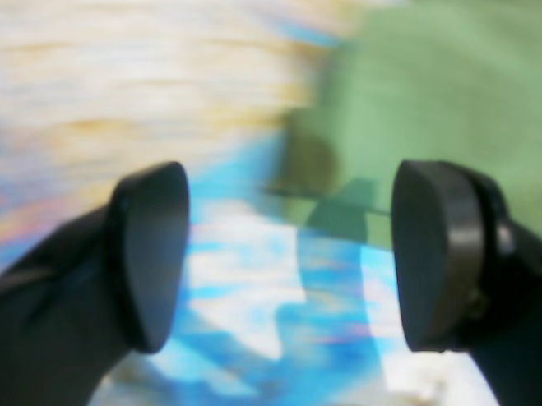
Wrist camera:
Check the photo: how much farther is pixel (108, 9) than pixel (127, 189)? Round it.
7 cm

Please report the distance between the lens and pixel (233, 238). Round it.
16 cm

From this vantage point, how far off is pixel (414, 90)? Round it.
16 cm

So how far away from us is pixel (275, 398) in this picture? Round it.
16 cm

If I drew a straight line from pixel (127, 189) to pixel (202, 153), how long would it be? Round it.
7 cm

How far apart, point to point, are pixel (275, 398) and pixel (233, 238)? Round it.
6 cm

